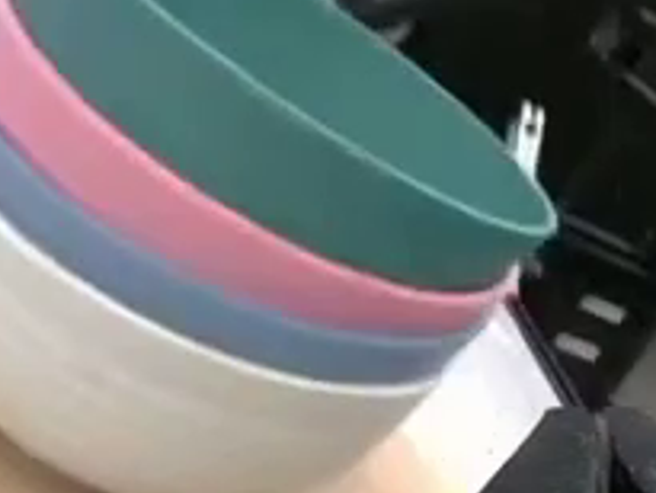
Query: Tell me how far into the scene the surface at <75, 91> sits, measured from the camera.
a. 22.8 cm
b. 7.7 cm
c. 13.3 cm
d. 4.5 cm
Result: a
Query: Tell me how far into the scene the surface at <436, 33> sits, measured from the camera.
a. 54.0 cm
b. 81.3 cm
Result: b
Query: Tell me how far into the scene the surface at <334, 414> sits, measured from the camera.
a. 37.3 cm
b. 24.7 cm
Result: b
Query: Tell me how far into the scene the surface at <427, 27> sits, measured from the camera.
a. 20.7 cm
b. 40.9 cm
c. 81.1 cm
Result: c
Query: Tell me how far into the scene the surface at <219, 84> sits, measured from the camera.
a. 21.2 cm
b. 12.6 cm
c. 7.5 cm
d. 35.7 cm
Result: a
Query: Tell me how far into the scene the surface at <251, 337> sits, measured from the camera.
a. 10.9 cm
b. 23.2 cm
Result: b
